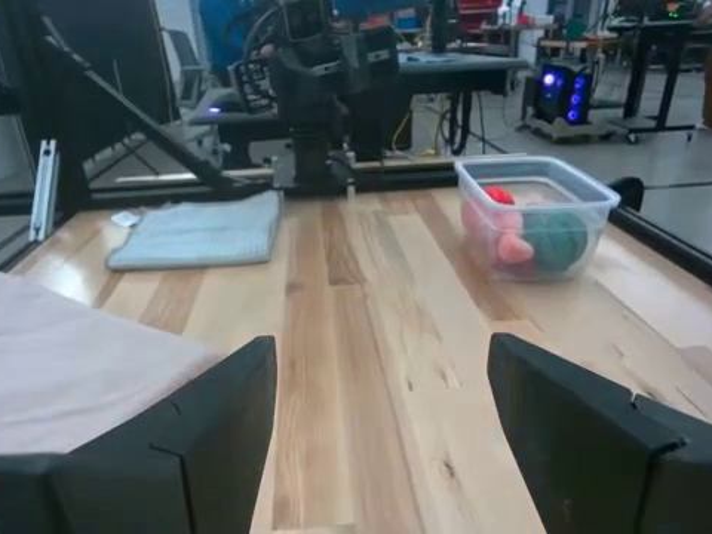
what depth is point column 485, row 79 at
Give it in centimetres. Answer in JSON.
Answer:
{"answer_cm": 113.9}
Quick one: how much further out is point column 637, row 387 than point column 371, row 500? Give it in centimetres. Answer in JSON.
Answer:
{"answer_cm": 7.7}
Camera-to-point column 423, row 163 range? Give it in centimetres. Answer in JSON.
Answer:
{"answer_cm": 79.6}
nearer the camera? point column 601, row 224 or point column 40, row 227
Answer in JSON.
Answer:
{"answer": "point column 601, row 224"}
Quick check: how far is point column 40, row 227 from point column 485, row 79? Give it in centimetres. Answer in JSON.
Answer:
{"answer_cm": 97.1}
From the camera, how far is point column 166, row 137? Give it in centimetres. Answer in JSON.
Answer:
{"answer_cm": 67.3}
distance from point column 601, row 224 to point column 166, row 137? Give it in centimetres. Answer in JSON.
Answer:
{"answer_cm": 56.2}
